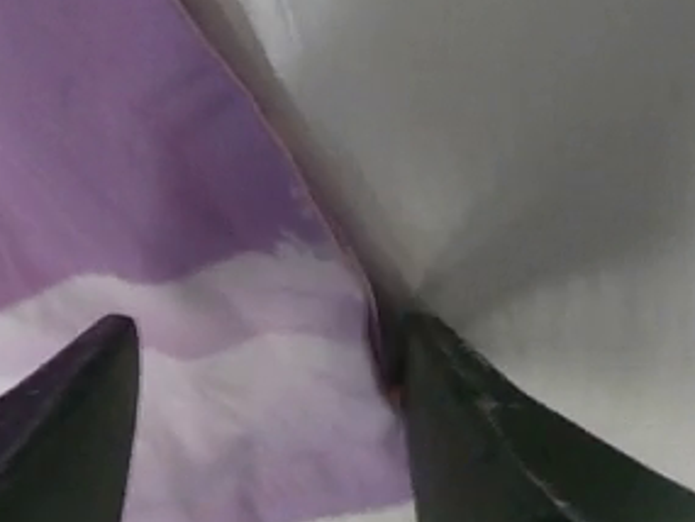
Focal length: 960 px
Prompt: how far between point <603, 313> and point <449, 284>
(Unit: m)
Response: 0.021

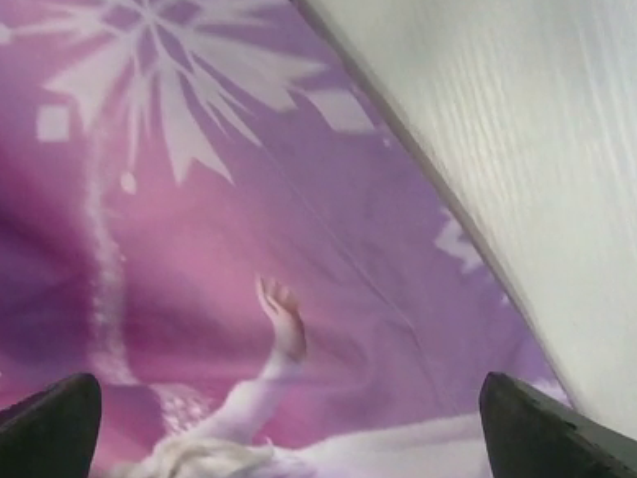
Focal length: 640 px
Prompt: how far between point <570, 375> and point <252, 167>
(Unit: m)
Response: 0.161

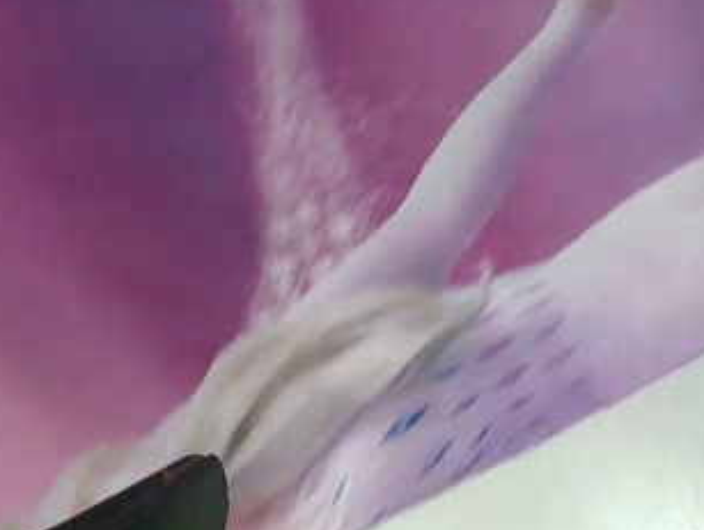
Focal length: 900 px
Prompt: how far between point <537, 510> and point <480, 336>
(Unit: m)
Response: 0.071

